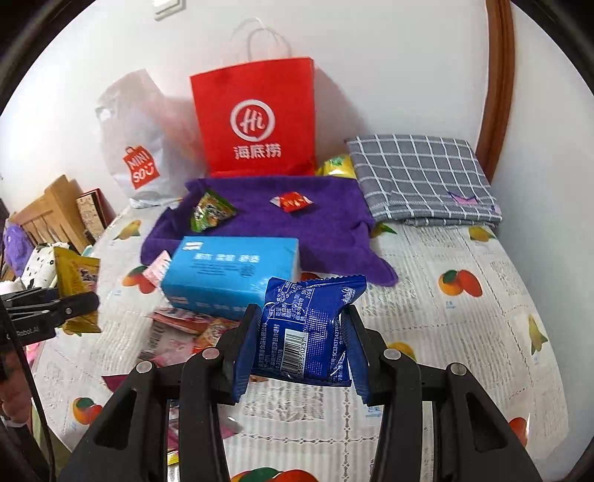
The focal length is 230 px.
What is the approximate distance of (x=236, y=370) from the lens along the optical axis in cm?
7.0

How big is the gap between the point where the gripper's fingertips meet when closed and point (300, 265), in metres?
0.168

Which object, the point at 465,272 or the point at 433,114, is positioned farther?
the point at 433,114

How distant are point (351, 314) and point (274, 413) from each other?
153 millimetres

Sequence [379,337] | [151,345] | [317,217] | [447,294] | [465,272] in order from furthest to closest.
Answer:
[317,217]
[465,272]
[447,294]
[151,345]
[379,337]

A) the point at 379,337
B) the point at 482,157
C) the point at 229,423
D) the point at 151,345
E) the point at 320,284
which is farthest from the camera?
the point at 482,157

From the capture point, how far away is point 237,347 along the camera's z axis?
3.12 inches

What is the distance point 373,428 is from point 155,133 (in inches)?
22.26

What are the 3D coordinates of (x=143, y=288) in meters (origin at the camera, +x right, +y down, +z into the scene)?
(-0.244, 0.056, 0.289)

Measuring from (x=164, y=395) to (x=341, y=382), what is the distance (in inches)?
3.07

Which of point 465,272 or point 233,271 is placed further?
point 465,272

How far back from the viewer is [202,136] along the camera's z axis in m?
0.390

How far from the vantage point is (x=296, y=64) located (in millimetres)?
292

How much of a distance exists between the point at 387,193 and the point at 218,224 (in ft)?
0.994

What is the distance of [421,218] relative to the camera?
36.0 cm

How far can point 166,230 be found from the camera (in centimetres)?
33.9

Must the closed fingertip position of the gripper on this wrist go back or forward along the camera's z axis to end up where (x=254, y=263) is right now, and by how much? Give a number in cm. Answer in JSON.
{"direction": "forward", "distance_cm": 10.9}

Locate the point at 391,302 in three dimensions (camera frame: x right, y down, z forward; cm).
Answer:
(11.1, 6.2, 26.5)

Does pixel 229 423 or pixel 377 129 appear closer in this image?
pixel 229 423

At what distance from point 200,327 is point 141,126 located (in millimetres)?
400

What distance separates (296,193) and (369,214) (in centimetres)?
13.9

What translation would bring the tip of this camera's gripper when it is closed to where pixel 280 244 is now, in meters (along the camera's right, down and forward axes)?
(-0.026, -0.046, 0.131)

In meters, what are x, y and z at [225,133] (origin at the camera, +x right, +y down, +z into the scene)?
(-0.149, -0.233, 0.386)

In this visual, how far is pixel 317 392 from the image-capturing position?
0.193 metres

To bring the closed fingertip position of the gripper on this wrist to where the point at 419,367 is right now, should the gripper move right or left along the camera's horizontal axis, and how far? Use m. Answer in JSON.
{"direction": "right", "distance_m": 0.040}

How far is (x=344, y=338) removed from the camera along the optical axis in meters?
0.099

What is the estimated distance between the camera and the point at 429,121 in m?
0.429
